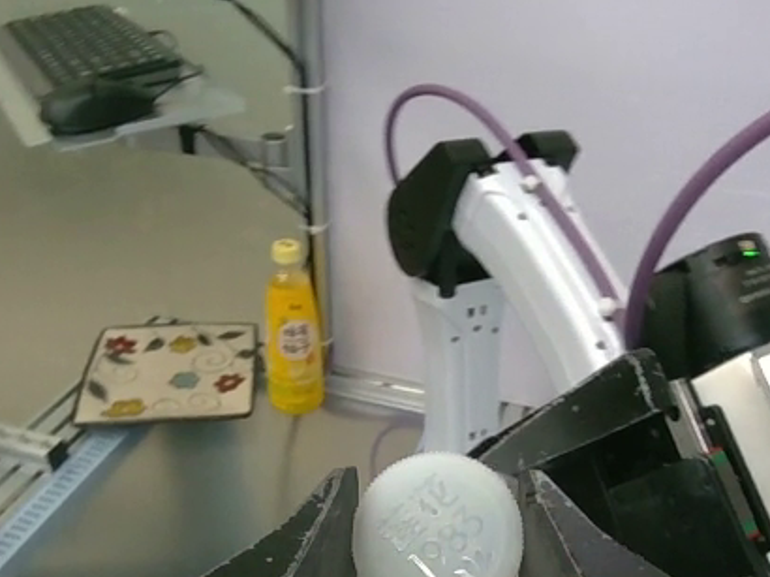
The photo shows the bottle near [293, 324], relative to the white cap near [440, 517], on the left.
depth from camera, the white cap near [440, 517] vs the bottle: closer
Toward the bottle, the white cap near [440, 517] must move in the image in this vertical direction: up.
